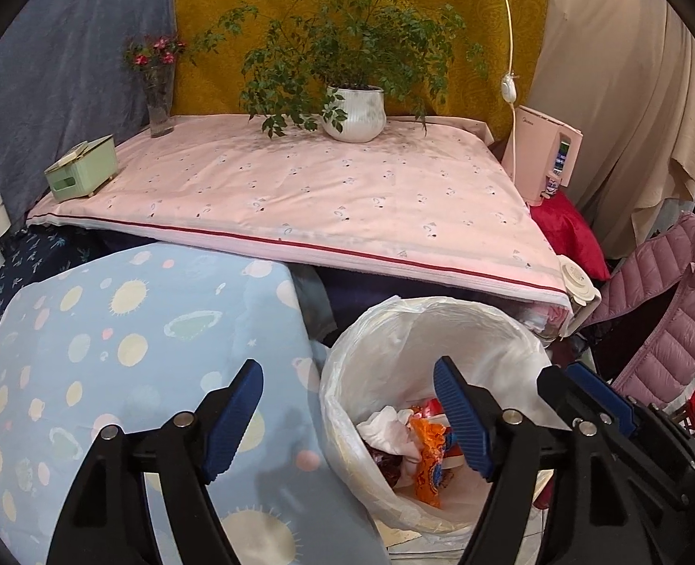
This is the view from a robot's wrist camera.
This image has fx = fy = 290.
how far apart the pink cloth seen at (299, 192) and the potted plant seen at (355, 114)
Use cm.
approx. 28.8 centimetres

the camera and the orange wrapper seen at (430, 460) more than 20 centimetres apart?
yes

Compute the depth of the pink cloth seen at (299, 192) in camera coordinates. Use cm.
approx. 43.5 centimetres

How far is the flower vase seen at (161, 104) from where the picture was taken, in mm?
approx. 729 millimetres

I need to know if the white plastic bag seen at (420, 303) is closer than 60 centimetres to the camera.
yes

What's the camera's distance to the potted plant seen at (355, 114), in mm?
approx. 566 millimetres

